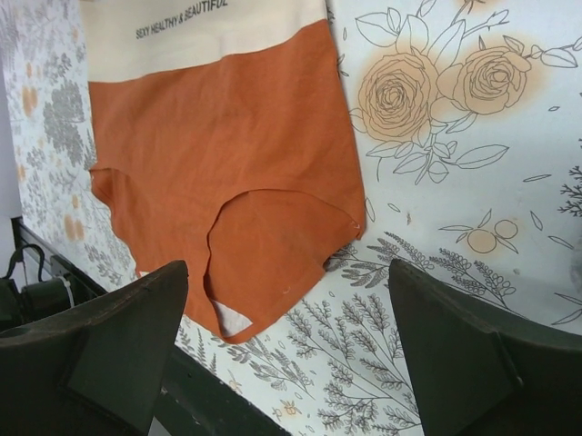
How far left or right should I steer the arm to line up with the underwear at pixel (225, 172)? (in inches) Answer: 1.8 inches to the left, approximately.
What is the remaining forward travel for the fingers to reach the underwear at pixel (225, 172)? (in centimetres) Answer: The underwear at pixel (225, 172): 10.9 centimetres.
